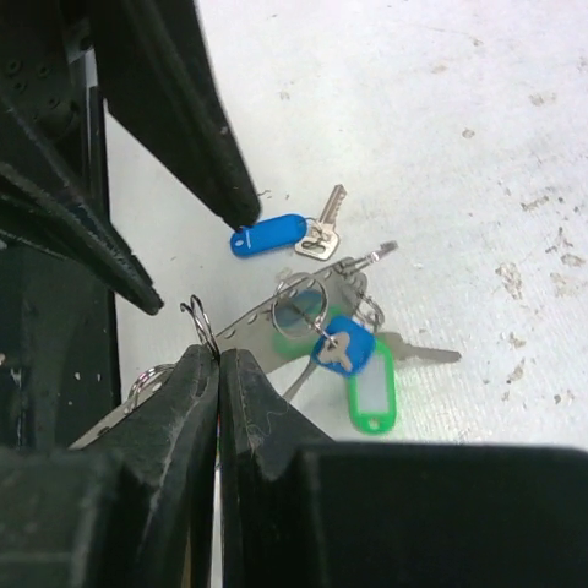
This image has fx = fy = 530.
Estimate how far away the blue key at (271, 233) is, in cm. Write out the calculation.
Physical size: about 4.8 cm
Edge pixels: (231, 245), (307, 224)
Apparent size = sqrt((307 - 231)^2 + (245 - 224)^2) = 79 px
Depth = focal length * physical size / apparent size = 530 * 4.8 / 79 = 32.2 cm
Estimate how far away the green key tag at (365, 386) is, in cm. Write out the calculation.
Physical size: about 2.3 cm
Edge pixels: (348, 387), (395, 385)
Apparent size = sqrt((395 - 348)^2 + (387 - 385)^2) = 47 px
Depth = focal length * physical size / apparent size = 530 * 2.3 / 47 = 25.9 cm
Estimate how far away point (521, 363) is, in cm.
26.4
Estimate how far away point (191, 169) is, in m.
0.165
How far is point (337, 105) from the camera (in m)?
0.363
